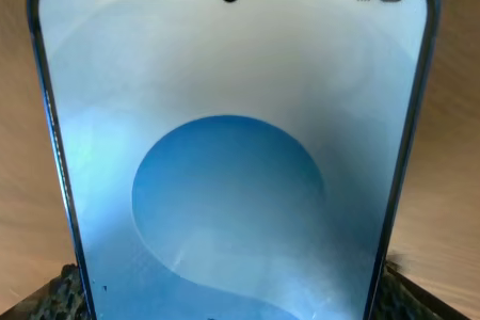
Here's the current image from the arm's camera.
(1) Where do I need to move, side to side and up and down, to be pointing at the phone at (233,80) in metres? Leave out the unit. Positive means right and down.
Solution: 0.001, -0.057
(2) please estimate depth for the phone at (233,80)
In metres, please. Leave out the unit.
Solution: 0.066
